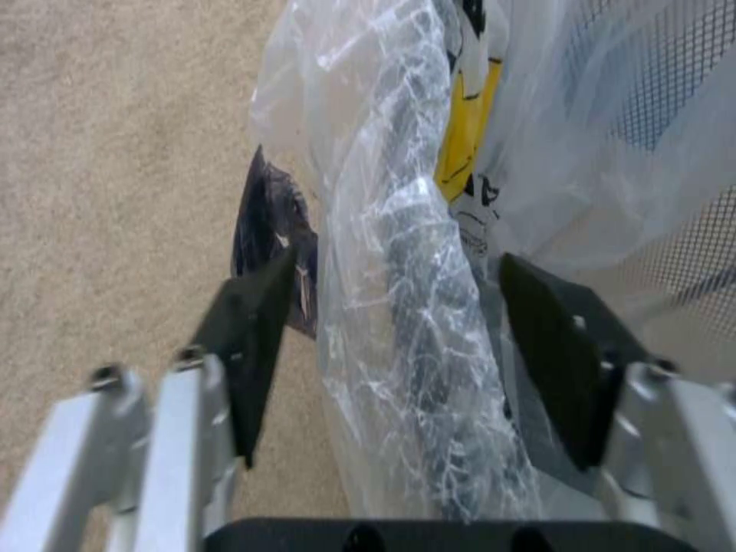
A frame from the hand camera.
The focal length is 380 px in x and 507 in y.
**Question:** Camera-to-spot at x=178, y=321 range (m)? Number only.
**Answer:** 0.354

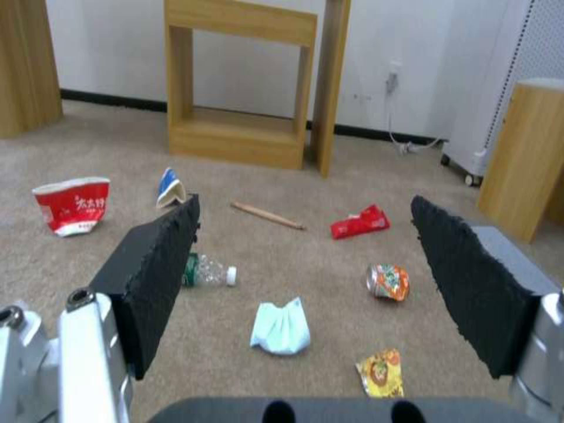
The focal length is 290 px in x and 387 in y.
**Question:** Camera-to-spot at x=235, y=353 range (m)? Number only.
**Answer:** 0.532

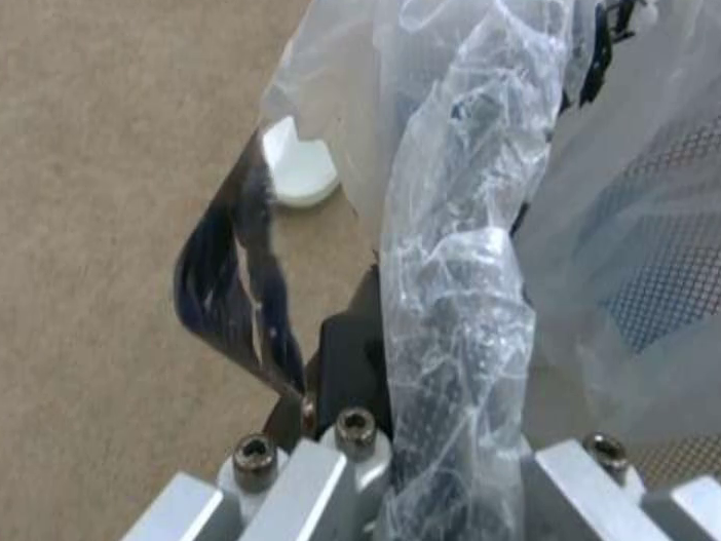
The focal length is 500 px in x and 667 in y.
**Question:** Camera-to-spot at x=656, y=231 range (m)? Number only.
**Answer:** 0.193

